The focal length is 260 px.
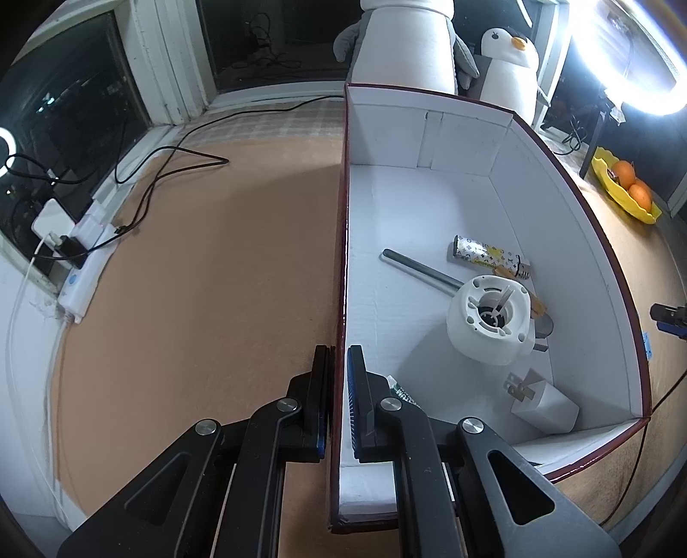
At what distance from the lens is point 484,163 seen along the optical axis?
269 mm

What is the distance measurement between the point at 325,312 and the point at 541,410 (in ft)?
0.588

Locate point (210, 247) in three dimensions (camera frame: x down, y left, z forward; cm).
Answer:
(-3.7, 12.6, 23.7)

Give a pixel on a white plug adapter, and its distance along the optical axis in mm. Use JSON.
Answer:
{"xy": [543, 406], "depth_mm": 125}

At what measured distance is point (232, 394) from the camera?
17.1cm

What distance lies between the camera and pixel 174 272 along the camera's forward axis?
0.224m

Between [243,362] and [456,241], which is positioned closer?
[243,362]

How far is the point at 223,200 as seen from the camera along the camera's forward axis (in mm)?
270

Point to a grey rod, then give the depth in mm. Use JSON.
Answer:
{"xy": [420, 269], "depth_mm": 216}

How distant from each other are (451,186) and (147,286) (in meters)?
0.350

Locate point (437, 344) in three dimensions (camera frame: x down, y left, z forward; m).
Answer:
(0.045, -0.074, 0.186)

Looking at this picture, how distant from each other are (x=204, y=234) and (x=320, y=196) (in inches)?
5.04

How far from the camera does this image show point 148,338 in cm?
19.1

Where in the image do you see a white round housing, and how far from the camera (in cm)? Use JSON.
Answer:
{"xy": [489, 319], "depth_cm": 15.5}

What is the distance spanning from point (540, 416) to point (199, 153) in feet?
1.636

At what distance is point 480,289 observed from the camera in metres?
0.158

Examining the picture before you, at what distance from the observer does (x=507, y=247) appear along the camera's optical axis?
0.753 ft

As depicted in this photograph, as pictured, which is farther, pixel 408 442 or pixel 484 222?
pixel 484 222

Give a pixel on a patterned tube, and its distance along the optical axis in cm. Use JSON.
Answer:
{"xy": [486, 253], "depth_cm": 21.2}

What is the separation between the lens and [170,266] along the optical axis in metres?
0.228
